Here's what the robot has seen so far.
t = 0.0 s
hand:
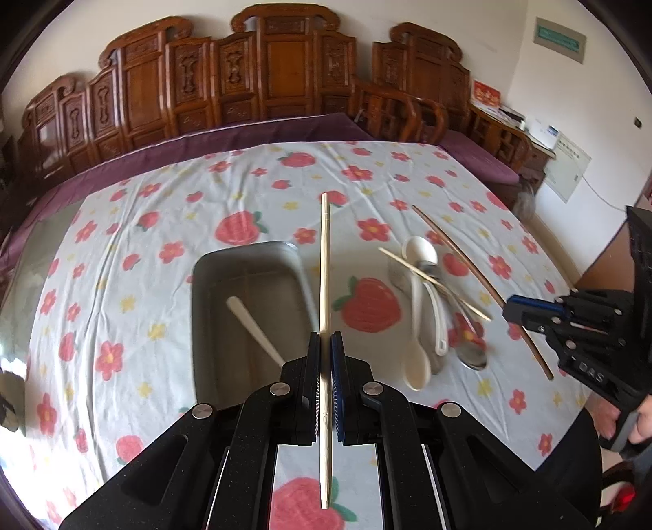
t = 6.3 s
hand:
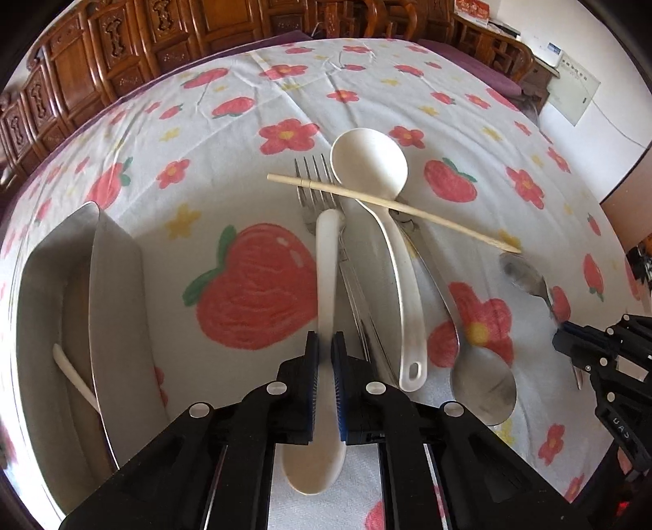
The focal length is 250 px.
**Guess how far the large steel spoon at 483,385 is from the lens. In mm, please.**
Looks like 107 mm.

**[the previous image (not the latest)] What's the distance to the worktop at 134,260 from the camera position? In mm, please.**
315 mm, roughly.

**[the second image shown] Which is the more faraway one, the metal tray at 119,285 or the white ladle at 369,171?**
The white ladle is further.

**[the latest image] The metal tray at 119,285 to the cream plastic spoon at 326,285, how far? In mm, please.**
Roughly 125 mm.

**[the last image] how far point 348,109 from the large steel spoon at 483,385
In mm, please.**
About 264 mm, straight-line.

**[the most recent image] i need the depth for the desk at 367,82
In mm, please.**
Looks like 247 mm.

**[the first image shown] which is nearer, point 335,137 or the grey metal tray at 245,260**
Should be the grey metal tray at 245,260.

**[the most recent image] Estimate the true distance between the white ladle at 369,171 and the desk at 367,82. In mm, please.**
approx 197 mm

